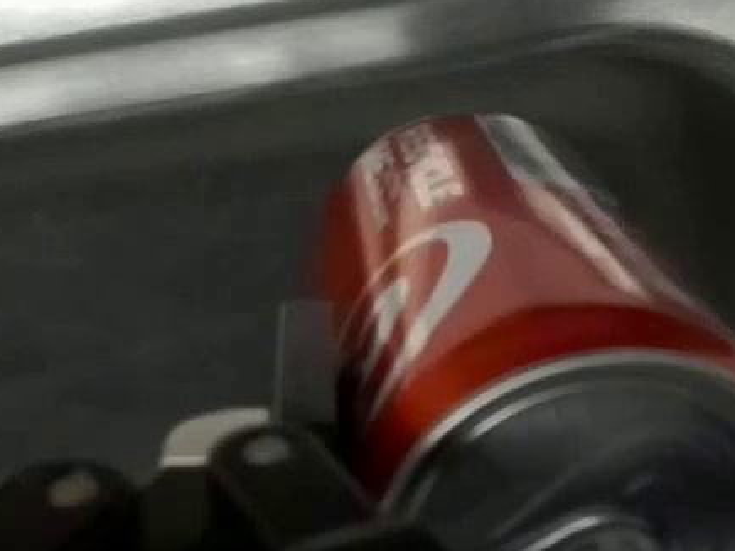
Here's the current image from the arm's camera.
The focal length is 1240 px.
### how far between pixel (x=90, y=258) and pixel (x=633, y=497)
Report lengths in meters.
I get 0.286 m.

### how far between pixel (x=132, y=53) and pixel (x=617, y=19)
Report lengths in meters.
I get 0.096 m.

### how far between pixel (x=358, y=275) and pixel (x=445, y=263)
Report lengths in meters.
I get 0.018 m.

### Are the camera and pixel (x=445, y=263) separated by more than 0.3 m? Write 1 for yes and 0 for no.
0

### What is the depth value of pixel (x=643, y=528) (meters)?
That's 0.141 m.

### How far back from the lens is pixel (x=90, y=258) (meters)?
Around 0.398 m.

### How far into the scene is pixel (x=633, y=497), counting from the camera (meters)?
Its depth is about 0.139 m.

